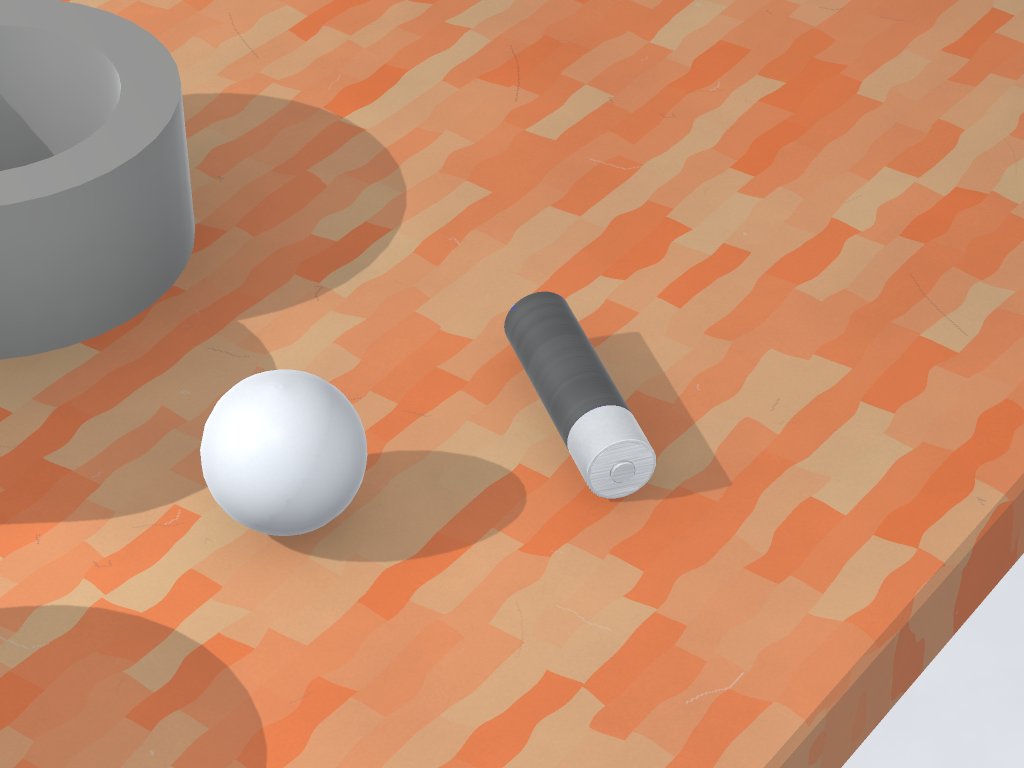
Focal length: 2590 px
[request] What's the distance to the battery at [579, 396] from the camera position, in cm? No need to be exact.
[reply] 64
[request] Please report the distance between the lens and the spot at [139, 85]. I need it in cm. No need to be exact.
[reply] 70
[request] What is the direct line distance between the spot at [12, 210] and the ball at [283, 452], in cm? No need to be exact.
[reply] 11
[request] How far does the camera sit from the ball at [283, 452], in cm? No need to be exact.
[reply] 60
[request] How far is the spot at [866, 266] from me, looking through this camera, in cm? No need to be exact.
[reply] 71
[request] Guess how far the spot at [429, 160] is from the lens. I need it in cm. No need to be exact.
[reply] 76
